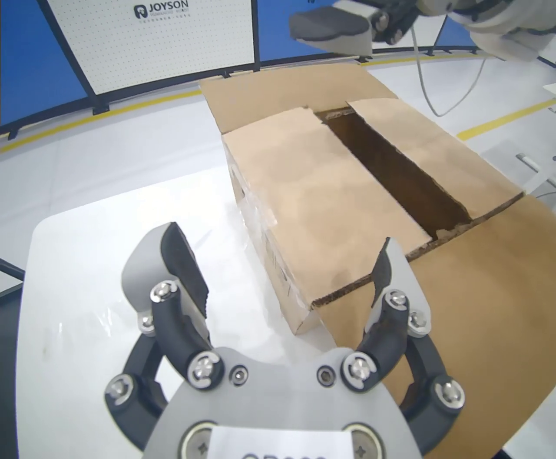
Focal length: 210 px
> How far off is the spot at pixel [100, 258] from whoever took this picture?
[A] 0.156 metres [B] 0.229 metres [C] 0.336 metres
[C] 0.336 metres
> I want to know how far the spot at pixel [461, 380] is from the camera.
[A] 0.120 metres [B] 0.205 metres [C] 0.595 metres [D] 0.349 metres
[A] 0.120 metres
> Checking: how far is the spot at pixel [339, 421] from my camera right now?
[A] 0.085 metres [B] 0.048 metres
[B] 0.048 metres
